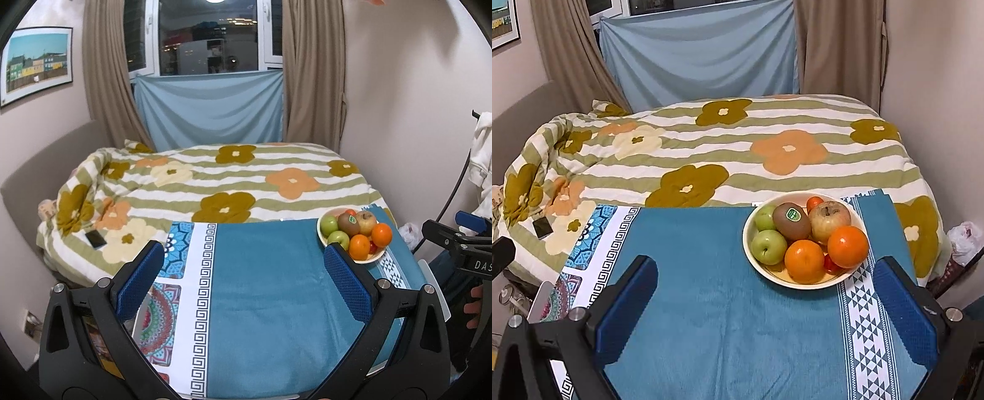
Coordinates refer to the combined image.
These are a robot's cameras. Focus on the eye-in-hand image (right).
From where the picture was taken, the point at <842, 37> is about 1174 mm away.
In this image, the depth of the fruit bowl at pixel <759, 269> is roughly 361 mm.
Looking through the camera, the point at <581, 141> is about 1176 mm away.
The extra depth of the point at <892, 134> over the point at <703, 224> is 415 mm.
